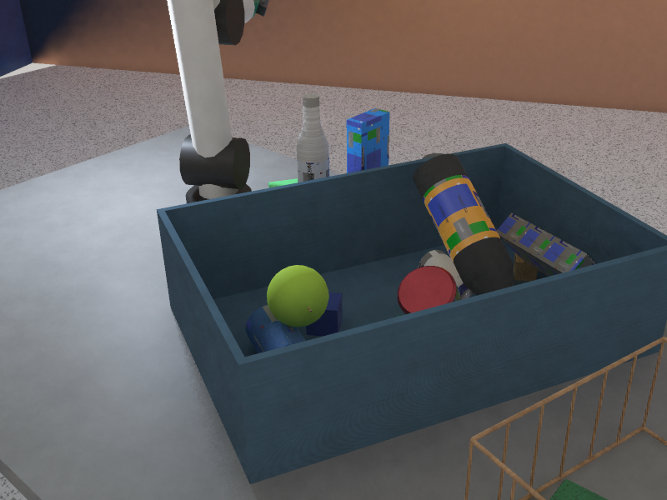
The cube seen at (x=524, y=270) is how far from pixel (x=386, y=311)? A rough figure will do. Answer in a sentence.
I get 0.24 meters.
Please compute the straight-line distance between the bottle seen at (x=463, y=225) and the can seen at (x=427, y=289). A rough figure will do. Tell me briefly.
About 0.11 meters.
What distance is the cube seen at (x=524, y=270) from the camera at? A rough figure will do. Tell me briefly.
1.23 meters or so.
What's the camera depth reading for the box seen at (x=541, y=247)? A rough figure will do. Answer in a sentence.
The depth is 1.10 meters.
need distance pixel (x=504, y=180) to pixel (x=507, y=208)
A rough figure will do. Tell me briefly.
Close to 0.05 meters.
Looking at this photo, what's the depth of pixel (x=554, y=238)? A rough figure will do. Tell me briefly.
1.10 meters or so.
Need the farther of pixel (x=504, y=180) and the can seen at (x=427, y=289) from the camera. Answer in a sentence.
Pixel (x=504, y=180) is the more distant one.
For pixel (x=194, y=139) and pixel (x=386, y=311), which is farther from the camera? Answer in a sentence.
It's pixel (x=194, y=139).
